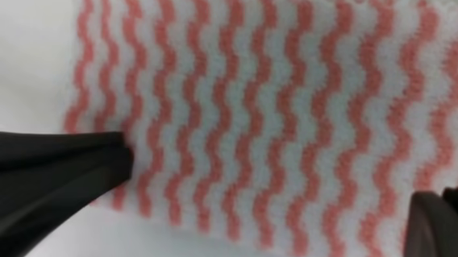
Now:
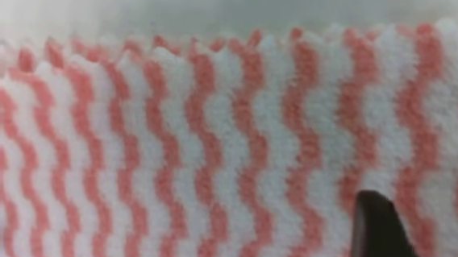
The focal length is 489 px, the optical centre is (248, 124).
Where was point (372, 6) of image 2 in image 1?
out of view
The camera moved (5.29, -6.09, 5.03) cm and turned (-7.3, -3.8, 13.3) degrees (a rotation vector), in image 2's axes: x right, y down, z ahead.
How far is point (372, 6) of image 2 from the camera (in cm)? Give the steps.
In image 1: out of view, so can't triangulate
Depth by eye ≈ 11.4 cm
